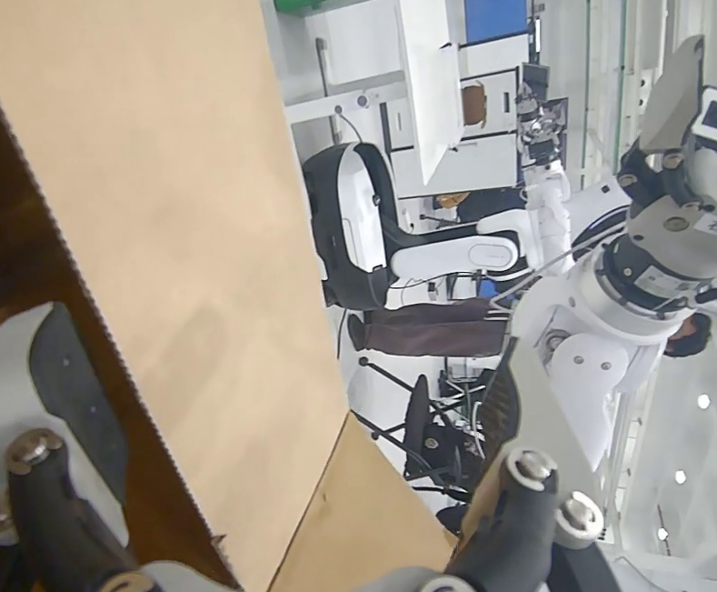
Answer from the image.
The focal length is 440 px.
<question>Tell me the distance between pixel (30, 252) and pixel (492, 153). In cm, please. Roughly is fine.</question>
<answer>Around 312 cm, point to point.</answer>
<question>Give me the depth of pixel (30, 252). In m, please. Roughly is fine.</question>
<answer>It's 0.21 m away.</answer>
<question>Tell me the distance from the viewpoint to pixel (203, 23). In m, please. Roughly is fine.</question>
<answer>I'd estimate 0.14 m.</answer>
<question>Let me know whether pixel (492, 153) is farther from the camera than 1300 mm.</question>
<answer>yes</answer>
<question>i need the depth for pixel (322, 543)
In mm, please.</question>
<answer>200 mm or so.</answer>
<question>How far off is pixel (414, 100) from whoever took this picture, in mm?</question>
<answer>That's 1334 mm.</answer>
